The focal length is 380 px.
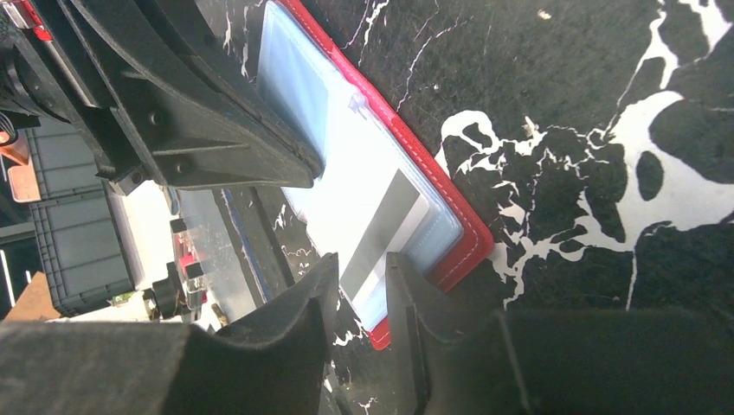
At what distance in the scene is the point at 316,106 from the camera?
0.547ft

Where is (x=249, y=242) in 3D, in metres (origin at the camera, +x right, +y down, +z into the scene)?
(-0.120, 0.032, 0.381)

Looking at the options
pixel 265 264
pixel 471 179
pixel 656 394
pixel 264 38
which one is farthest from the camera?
pixel 265 264

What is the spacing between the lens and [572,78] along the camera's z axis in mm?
85

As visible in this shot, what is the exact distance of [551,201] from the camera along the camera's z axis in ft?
0.318

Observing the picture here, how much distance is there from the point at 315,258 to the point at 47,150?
2.722m

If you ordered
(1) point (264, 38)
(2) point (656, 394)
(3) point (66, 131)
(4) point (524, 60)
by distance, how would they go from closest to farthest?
(2) point (656, 394) < (4) point (524, 60) < (1) point (264, 38) < (3) point (66, 131)

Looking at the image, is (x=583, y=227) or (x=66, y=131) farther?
(x=66, y=131)

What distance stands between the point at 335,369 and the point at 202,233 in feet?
1.505

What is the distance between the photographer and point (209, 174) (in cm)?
20.0

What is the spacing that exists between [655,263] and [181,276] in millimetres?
1039

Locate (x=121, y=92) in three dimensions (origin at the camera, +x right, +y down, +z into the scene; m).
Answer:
(-0.106, -0.051, 0.160)

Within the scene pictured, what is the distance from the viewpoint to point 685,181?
0.072 metres

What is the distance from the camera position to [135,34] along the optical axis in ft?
0.488

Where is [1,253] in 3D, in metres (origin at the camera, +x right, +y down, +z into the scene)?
(-2.206, 0.255, 2.238)

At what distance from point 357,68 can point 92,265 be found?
2.403 meters

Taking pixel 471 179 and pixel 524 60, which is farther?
pixel 471 179

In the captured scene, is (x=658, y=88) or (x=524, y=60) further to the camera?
(x=524, y=60)

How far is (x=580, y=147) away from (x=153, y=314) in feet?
3.778

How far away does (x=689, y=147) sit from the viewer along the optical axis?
0.071 meters

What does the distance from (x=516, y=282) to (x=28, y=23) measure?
0.646ft

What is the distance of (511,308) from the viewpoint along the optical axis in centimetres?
11.8

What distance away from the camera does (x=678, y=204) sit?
74 millimetres
